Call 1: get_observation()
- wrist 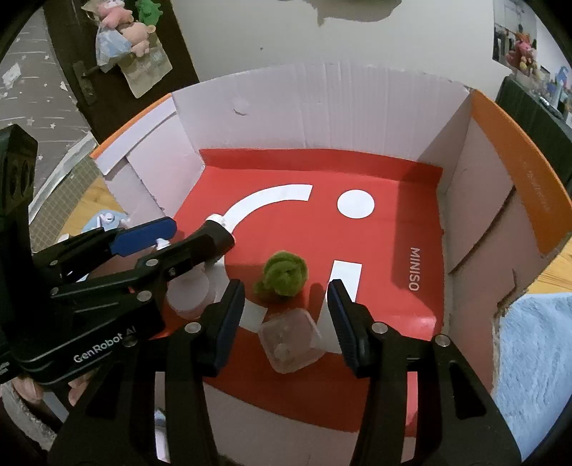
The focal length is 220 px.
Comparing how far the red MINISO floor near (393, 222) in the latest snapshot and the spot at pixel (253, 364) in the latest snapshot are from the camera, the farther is the red MINISO floor near (393, 222) in the latest snapshot.
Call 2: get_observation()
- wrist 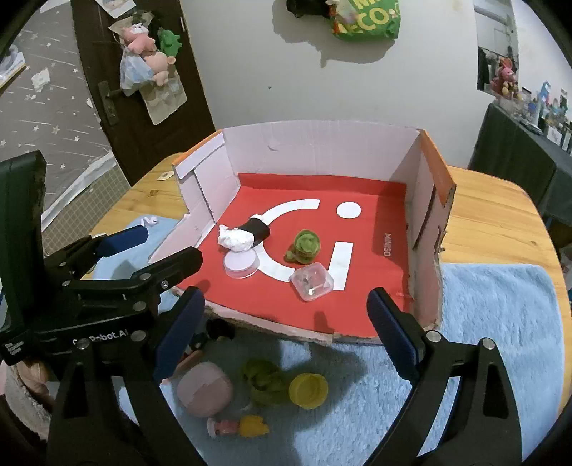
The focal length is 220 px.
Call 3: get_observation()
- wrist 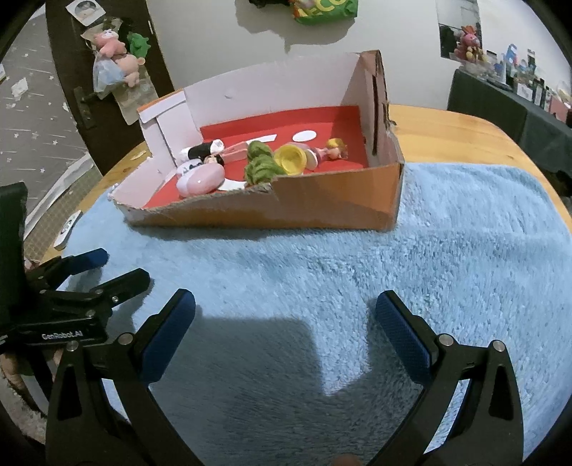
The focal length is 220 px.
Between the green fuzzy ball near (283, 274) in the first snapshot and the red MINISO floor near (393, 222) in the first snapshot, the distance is four inches.
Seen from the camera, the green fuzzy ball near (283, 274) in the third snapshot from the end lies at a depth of five inches.
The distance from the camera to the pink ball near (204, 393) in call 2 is five inches.
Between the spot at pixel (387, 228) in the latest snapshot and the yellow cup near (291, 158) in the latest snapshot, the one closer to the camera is the spot at pixel (387, 228) in the latest snapshot.
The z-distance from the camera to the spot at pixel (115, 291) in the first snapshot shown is three inches.
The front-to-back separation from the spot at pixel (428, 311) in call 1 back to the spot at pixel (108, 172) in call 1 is one inch.
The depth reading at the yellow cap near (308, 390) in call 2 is five inches.
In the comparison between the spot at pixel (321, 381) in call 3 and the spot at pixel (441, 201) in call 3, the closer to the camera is the spot at pixel (321, 381) in call 3.
